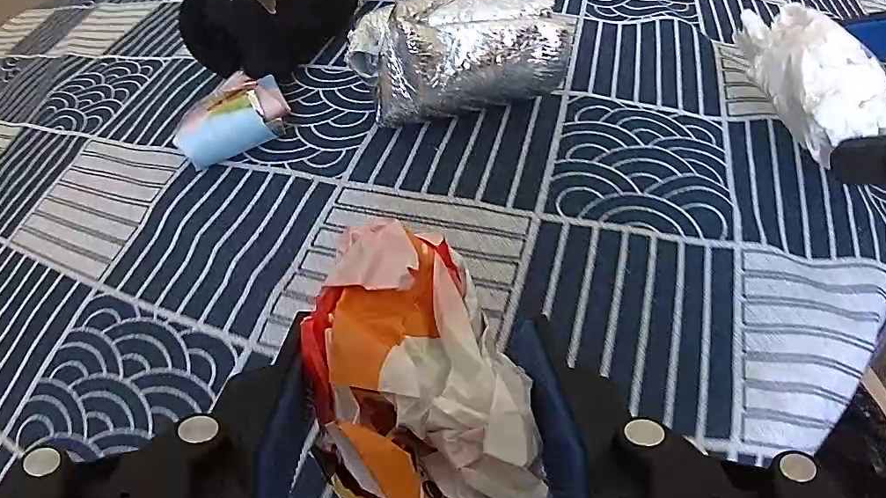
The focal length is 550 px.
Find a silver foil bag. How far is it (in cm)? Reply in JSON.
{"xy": [480, 43], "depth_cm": 19.8}
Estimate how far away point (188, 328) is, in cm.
17.0
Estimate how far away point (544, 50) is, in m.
0.200
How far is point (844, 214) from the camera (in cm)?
16.7
